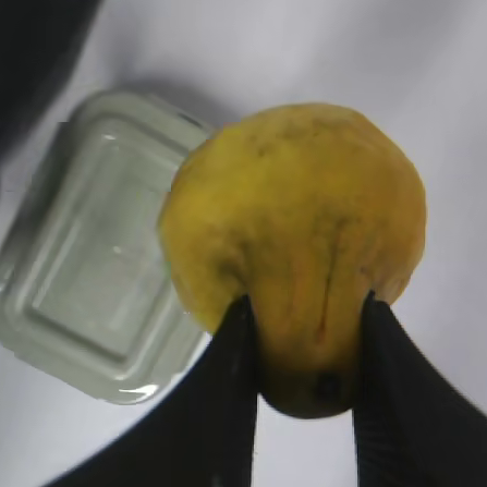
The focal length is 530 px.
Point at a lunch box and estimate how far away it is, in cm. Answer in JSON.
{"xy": [87, 293], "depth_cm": 26.4}
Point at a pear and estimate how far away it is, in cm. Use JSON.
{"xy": [294, 250], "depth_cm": 11.0}
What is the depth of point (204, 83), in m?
0.316
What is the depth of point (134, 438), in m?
0.070
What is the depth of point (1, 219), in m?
0.313
